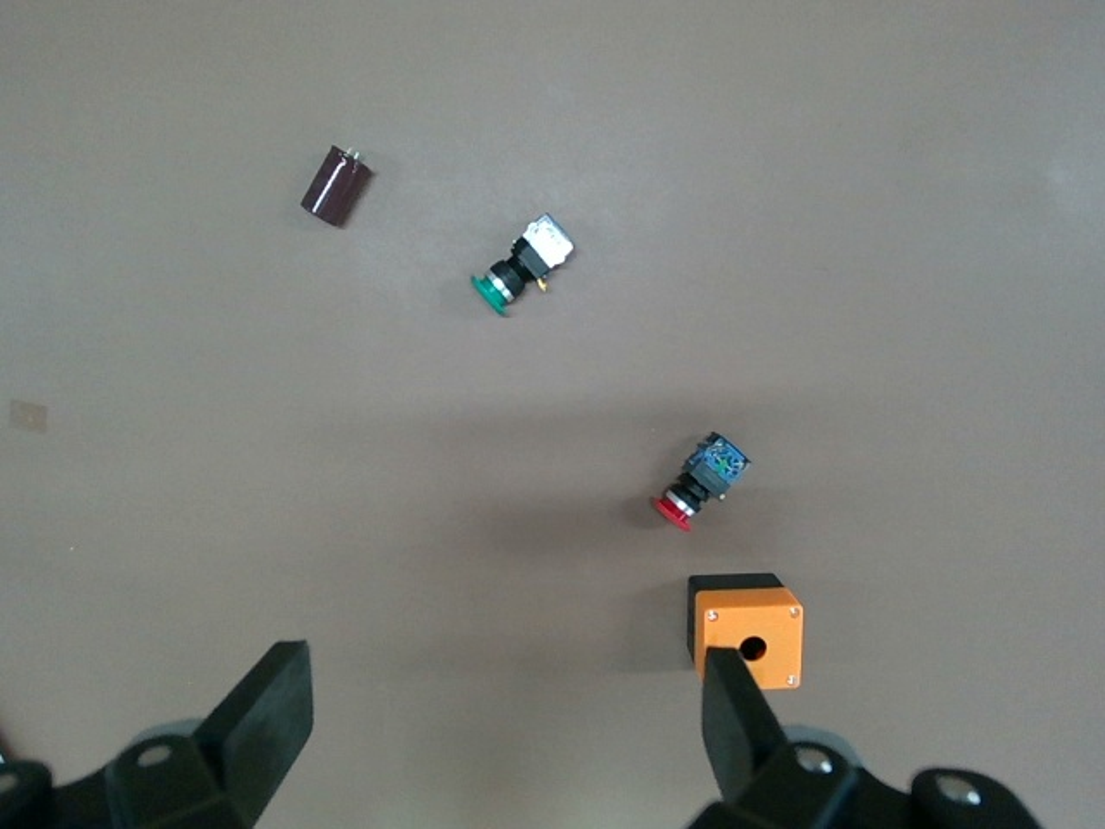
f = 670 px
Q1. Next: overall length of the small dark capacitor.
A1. about 5.4 centimetres

